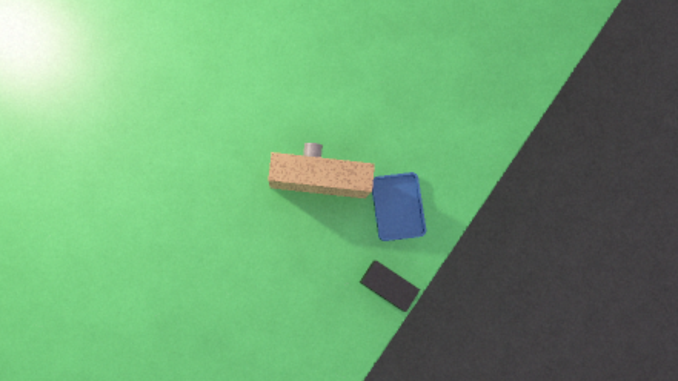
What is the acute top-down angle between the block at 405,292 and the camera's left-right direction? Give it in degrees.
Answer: 33
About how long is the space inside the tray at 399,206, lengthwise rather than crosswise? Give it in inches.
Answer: 3.1
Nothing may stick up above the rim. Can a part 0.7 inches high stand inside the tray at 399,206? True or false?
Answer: false
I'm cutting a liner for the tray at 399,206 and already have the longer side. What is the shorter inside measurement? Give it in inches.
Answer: 2.2
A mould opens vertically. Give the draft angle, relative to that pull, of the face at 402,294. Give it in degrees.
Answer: 90
